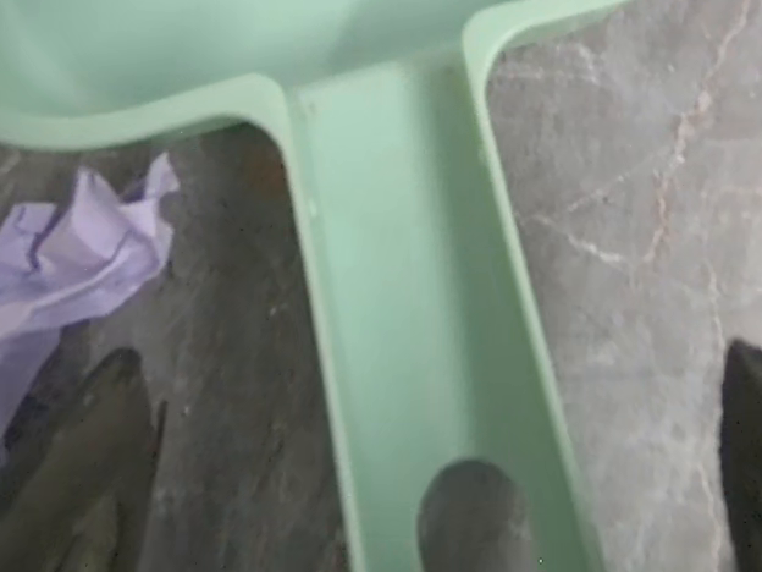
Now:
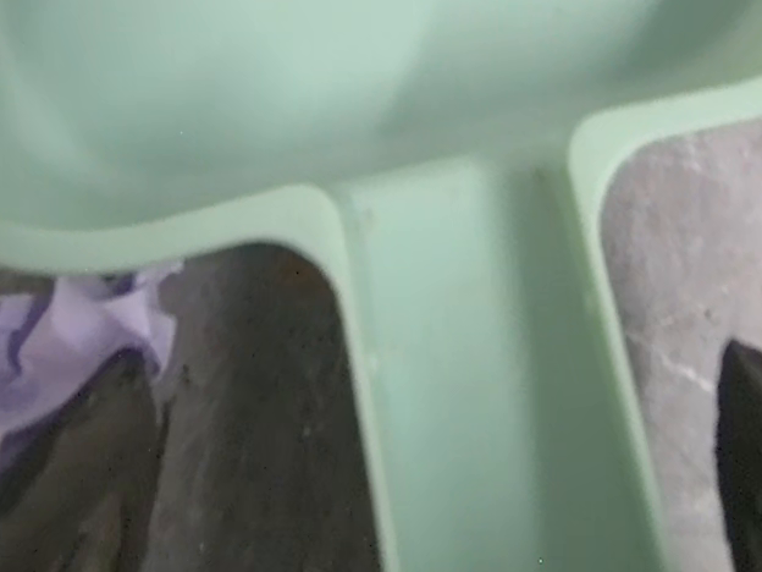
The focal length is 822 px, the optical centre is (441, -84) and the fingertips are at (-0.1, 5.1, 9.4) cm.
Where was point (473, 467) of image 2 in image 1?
[397, 297]
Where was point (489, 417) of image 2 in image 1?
[411, 259]
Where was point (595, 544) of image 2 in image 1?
[499, 367]
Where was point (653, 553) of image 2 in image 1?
[539, 374]
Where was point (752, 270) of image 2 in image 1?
[642, 162]
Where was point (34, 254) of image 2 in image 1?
[46, 136]
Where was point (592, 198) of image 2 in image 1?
[482, 74]
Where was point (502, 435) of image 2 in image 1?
[422, 276]
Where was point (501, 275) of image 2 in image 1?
[419, 149]
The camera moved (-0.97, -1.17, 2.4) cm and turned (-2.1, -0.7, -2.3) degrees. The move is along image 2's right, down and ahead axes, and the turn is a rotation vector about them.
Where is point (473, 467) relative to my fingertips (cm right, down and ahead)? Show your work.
Same point in image 1: (397, 297)
Lens distortion: small
Without the rotation = (397, 297) rotated by (2.1, 0.7, 2.3) degrees = (393, 259)
Parallax in y = 259 - 467 = -208 px
Pixels from centre = 259 - (-84) = 343 px
Depth = (focal length * move down - pixels from centre * move ahead) / parallax = (822 * (-1.17) - 343 * 2.4) / (-208) = (-961.74 - 823.2) / (-208) = -1784.94 / (-208) = 8.6 cm
Right of the camera ≈ 0.3 cm
Down from the camera ≈ 5.4 cm
Offset = (right, down, depth) - fingertips = (0.3, 5.4, 8.6) - (-0.1, 5.1, 9.4) = (0.4, 0.3, -0.8) cm
Would the fingertips close on that exact spot? yes
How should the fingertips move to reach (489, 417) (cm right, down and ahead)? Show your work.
Same point in image 1: (411, 259)
Lens distortion: small
Without the rotation = (411, 259) rotated by (2.1, 0.7, 2.3) degrees = (408, 223)
Parallax in y = 223 - 417 = -194 px
Pixels from centre = 223 - (-84) = 307 px
Depth = (focal length * move down - pixels from centre * move ahead) / parallax = (822 * (-1.17) - 307 * 2.4) / (-194) = (-961.74 - 736.8) / (-194) = -1698.54 / (-194) = 8.8 cm
Right of the camera ≈ 0.5 cm
Down from the camera ≈ 5.0 cm
Offset = (right, down, depth) - fingertips = (0.5, 5.0, 8.8) - (-0.1, 5.1, 9.4) = (0.6, -0.1, -0.6) cm
Would the fingertips close on that exact spot? yes
